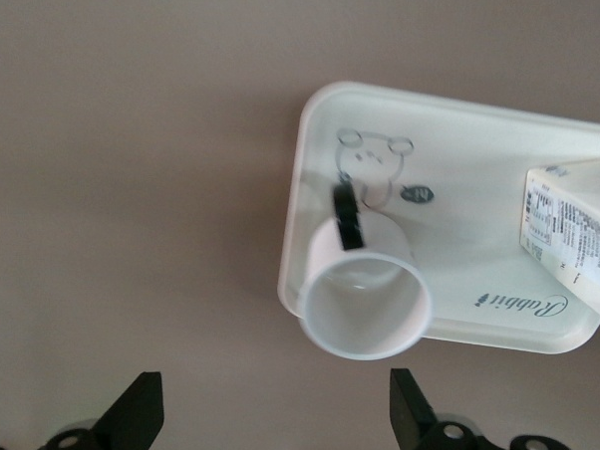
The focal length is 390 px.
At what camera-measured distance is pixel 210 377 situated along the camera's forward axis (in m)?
0.429

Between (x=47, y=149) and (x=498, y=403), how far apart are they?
517 mm

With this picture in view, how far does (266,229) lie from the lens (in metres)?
0.347

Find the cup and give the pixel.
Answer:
(365, 308)

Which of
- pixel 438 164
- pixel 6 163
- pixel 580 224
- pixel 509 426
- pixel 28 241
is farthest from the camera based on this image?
pixel 509 426

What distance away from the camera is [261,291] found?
376mm

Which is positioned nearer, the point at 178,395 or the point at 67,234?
the point at 67,234

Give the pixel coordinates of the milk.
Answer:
[575,230]

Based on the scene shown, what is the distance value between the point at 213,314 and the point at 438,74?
0.296 m

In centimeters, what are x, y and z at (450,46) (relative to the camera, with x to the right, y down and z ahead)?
(10.7, -12.8, 27.6)

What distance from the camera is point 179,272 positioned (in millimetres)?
371

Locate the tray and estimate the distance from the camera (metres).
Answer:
[458,159], 0.309 metres

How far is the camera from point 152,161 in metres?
0.326

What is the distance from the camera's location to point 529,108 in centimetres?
29.0

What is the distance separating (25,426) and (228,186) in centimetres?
43.2

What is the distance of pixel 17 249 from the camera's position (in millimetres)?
370

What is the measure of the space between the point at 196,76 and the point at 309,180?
118mm

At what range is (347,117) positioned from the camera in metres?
0.299

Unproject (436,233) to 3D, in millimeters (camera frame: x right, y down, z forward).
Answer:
(119, 7, 338)

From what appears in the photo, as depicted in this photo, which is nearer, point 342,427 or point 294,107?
point 294,107
